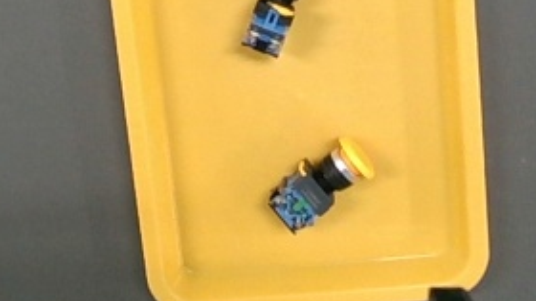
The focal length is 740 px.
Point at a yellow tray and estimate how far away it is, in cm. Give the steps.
Position in the image: (378, 64)
Edge pixels: (125, 109), (477, 74)
Apparent size = sqrt((477 - 125)^2 + (109 - 74)^2) = 354 px
Real size ≈ 26.6 cm
Distance = focal length * real size / apparent size = 740 * 26.6 / 354 = 55.6 cm
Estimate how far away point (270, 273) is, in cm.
60.1
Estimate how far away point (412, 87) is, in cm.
57.9
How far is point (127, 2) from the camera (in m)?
0.55
